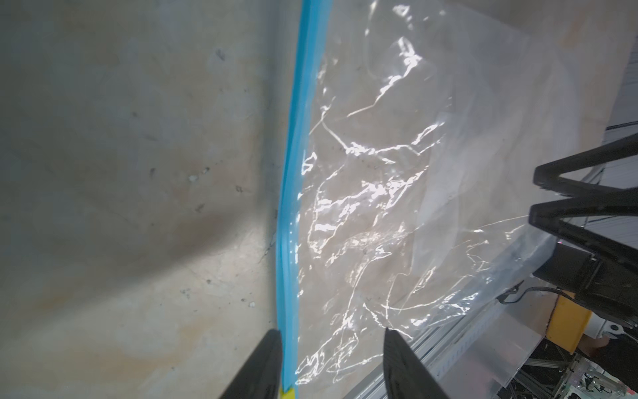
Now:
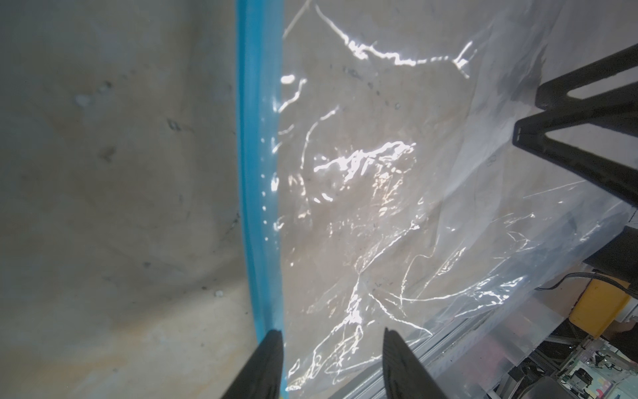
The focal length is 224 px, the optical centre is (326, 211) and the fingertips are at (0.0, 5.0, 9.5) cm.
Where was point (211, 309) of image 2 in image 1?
[245, 317]
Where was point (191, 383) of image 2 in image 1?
[222, 384]
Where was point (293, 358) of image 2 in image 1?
[303, 355]
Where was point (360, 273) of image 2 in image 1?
[354, 288]
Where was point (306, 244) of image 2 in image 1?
[314, 264]
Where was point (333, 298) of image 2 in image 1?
[334, 307]
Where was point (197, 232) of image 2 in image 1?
[243, 258]
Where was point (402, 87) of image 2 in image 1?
[378, 157]
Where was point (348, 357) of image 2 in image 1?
[345, 360]
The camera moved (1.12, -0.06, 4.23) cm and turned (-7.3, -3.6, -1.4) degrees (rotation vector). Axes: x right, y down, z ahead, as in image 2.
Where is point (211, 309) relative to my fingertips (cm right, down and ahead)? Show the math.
Same point in image 1: (245, 317)
Lens distortion: small
Without the rotation = (245, 317) rotated by (7.3, 3.6, 1.4) degrees = (262, 281)
Disparity in x = 262 − 211 = 51 px
Pixels from centre = 262 − 326 = -64 px
Depth = (focal length × move right − pixels from centre × move ahead) ÷ disparity = (224 × 1.12 − (-64) × 4.23) ÷ 51 = (250.88 − (-270.72)) ÷ 51 = 521.6 ÷ 51 = 10.2 cm
Right of the camera ≈ -5.3 cm
Down from the camera ≈ 4.2 cm
Offset = (right, down, depth) − fingertips = (-5.3, 4.2, 10.2) − (0.0, 5.0, 9.5) = (-5.3, -0.8, 0.7) cm
Between the fingers? no
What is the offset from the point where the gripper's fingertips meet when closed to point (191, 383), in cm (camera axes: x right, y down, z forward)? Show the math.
Same point in image 1: (222, 384)
Lens distortion: small
Without the rotation = (222, 384) rotated by (7.3, 3.6, 1.4) degrees = (243, 337)
Disparity in x = 243 − 191 = 52 px
Pixels from centre = 243 − 326 = -83 px
Depth = (focal length × move right − pixels from centre × move ahead) ÷ disparity = (224 × 1.12 − (-83) × 4.23) ÷ 52 = (250.88 − (-351.09)) ÷ 52 = 601.97 ÷ 52 = 11.6 cm
Right of the camera ≈ -7.1 cm
Down from the camera ≈ 8.4 cm
Offset = (right, down, depth) − fingertips = (-7.1, 8.4, 11.6) − (0.0, 5.0, 9.5) = (-7.1, 3.4, 2.1) cm
Between the fingers? no
